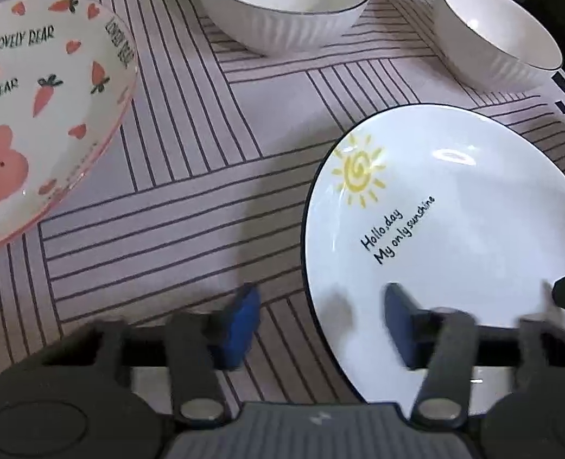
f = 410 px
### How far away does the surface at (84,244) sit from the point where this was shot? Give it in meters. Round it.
0.18 m

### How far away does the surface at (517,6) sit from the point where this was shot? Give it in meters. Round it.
0.28 m

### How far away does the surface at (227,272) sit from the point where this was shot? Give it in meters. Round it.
0.19 m

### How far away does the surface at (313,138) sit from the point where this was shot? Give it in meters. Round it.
0.23 m

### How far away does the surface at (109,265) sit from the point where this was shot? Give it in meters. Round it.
0.18 m

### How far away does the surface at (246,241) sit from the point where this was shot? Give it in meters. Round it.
0.20 m

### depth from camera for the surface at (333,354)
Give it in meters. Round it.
0.14 m

